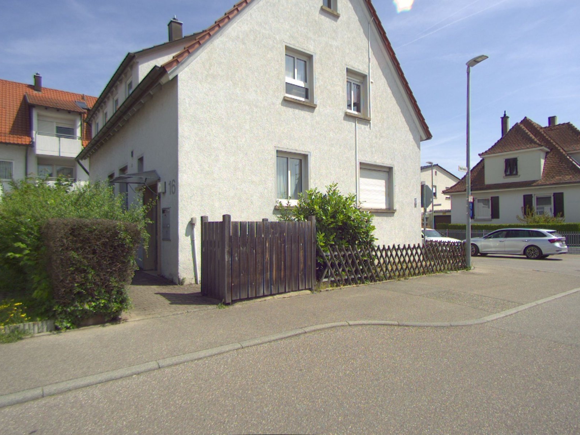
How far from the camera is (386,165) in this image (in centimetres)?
1218

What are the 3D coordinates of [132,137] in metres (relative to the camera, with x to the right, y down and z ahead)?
(-4.54, -2.20, 10.09)

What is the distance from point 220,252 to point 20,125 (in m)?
23.5

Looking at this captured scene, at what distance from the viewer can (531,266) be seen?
12.3 m

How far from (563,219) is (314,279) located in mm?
20491

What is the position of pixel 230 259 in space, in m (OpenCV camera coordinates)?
(-1.03, 0.70, 6.11)

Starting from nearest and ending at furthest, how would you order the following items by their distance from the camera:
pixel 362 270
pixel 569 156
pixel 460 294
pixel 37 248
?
pixel 37 248
pixel 460 294
pixel 362 270
pixel 569 156

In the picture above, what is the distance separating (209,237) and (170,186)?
1966 mm

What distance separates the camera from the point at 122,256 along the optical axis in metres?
4.98

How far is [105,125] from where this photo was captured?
10.9 metres

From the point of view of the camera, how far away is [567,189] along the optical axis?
25.3m

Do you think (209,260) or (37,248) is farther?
(209,260)

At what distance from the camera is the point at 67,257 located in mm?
4466

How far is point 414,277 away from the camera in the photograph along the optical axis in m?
9.04

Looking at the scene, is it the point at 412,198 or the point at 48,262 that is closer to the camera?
the point at 48,262

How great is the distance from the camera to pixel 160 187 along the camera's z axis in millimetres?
8037

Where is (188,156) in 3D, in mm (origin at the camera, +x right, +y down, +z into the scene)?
(-2191, -1270, 7620)

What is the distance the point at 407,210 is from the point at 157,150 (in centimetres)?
856

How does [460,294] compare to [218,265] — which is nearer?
[218,265]

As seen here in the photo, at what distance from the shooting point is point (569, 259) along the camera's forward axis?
51.4 feet

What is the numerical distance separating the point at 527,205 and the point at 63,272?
99.8 feet

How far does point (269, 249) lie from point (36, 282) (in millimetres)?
3666

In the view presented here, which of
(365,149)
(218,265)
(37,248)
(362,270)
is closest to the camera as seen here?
(37,248)
